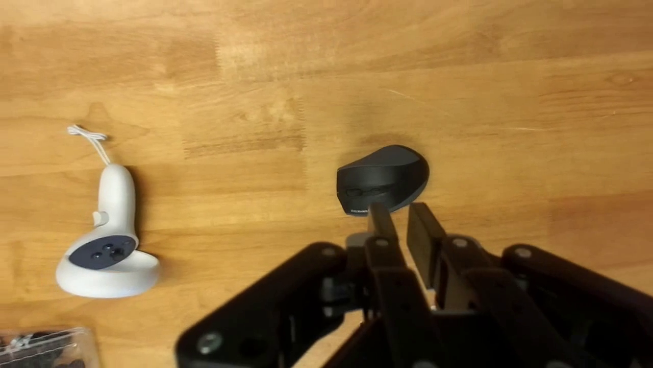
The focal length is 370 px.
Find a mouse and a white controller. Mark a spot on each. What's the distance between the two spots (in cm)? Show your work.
Mouse: pixel (377, 180), depth ≈ 39.2 cm
White controller: pixel (117, 193), depth ≈ 40.2 cm
Offset in the image plane ≈ 27.8 cm
Depth offset = 40.2 - 39.2 = 1.0 cm
Distance = √(offset in the image plane² + depth offset²) = √(27.8² + 1.0²) = 27.8 cm
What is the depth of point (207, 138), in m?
0.415
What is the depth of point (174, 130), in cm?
41.2
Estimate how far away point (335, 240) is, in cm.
44.4
